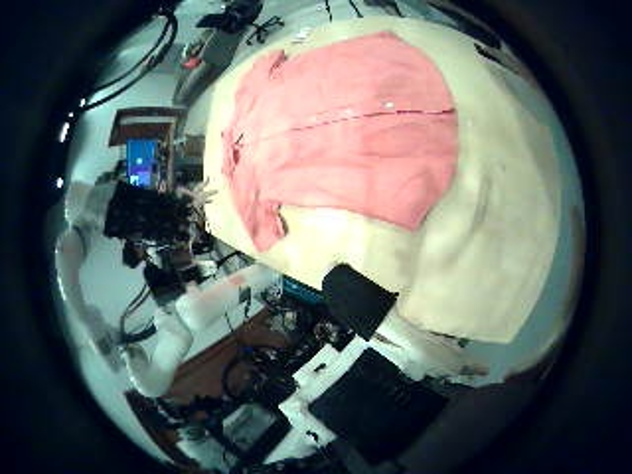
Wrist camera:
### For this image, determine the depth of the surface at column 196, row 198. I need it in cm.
approximately 23.7 centimeters

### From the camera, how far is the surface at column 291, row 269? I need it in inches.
approximately 15.8 inches

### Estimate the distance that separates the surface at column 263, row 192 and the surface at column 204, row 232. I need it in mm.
approximately 1307 millimeters

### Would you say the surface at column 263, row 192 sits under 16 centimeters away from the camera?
no

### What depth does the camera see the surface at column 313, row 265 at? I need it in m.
approximately 0.359 meters

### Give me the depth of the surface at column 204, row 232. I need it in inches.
approximately 50.5 inches

